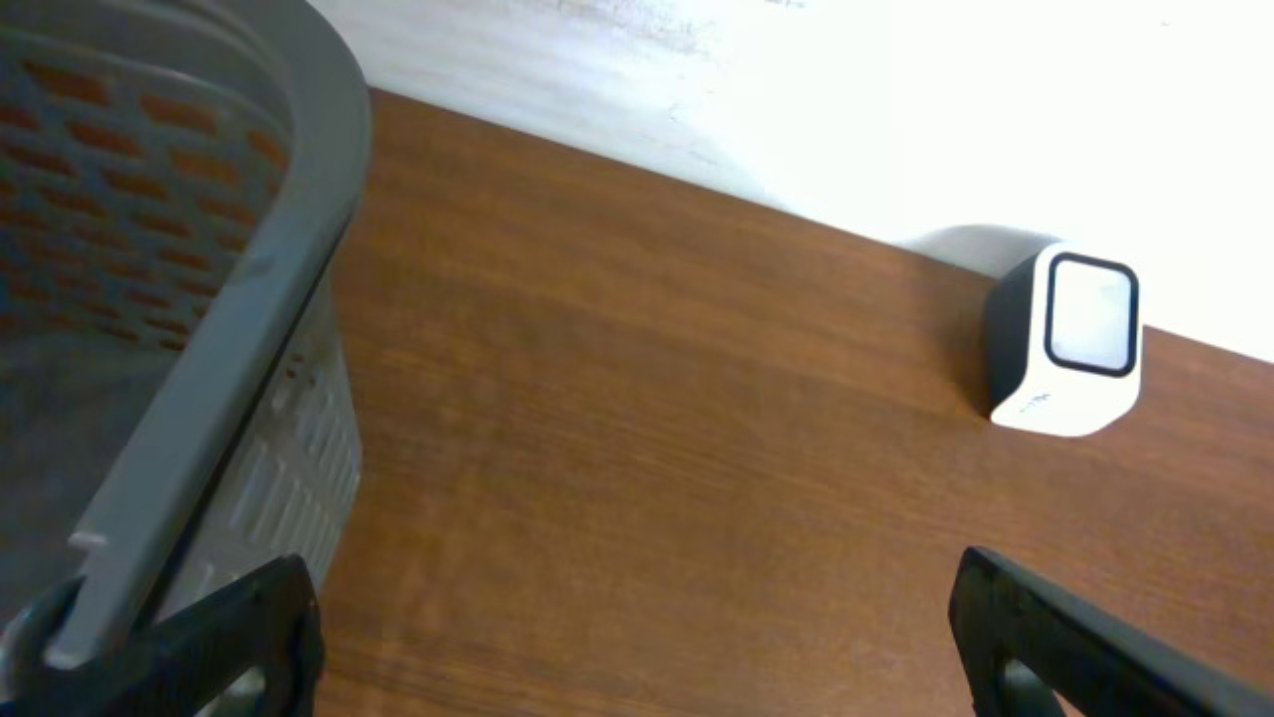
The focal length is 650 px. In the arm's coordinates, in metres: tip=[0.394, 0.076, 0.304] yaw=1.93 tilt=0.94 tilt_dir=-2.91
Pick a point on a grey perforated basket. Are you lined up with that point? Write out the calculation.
Grey perforated basket: at (188, 128)
Going straight down, the gripper lands at: (541, 666)
Gap right in the picture ~ -0.147 m
Gap up in the picture ~ 0.163 m
Picture right, in the arm's axes = (cos(yaw), sin(yaw)) = (cos(1.93), sin(1.93)) = (-0.352, 0.936)
Picture up, in the arm's axes = (-sin(yaw), cos(yaw)) = (-0.936, -0.352)
Move = gap right * picture right + gap up * picture up = -0.147 * (-0.352, 0.936) + 0.163 * (-0.936, -0.352) = (-0.101, -0.195) m
Goal = tip + move = (0.394, 0.076) + (-0.101, -0.195) = (0.293, -0.119) m
Length of the move = sqrt((-0.101)**2 + (-0.195)**2) = 0.220 m
Lined up (within 0.02 m)? 0.220 >= 0.02, so no
